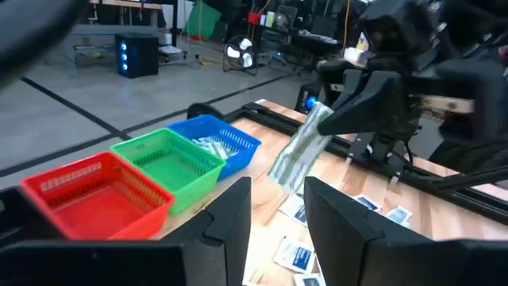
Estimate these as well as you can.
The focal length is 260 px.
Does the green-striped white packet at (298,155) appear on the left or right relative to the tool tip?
right
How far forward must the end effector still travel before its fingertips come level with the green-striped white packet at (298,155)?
5.3 inches
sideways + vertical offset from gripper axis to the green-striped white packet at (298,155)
right by 1.2 inches, then down by 1.5 inches
